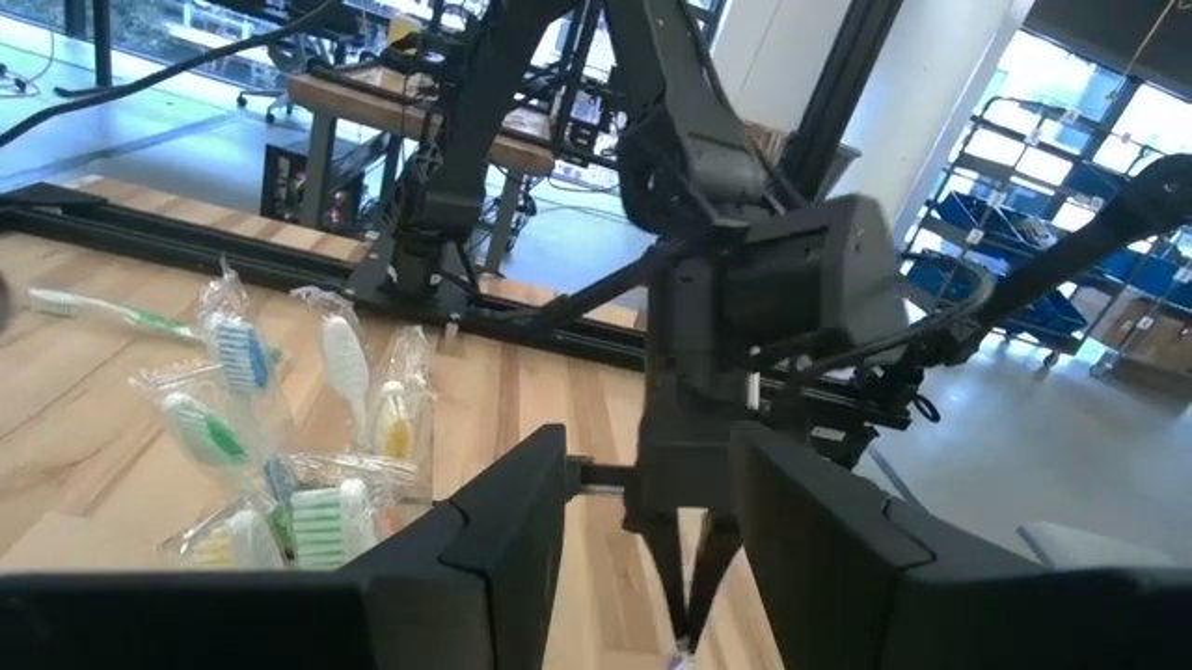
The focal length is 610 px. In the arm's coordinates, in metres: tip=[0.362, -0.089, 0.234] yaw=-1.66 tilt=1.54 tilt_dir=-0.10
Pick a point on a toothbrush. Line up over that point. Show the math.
Toothbrush: pixel (332, 510)
Spot straight below the gripper: below the picture
Offset right in the picture ≈ -0.059 m
Offset up in the picture ≈ 0.017 m
Picture right, in the arm's axes = (cos(yaw), sin(yaw)) = (cos(-1.66), sin(-1.66)) = (-0.089, -0.996)
Picture up, in the arm's axes = (-sin(yaw), cos(yaw)) = (0.996, -0.089)
Move = offset right * picture right + offset up * picture up = -0.059 * (-0.089, -0.996) + 0.017 * (0.996, -0.089) = (0.022, 0.057) m
New position = tip + move = (0.362, -0.089) + (0.022, 0.057) = (0.384, -0.032) m
Length of the move = sqrt(0.022^2 + 0.057^2) = 0.061 m
Lined up to begin with (within 0.02 m)? 0.061 >= 0.02, so no
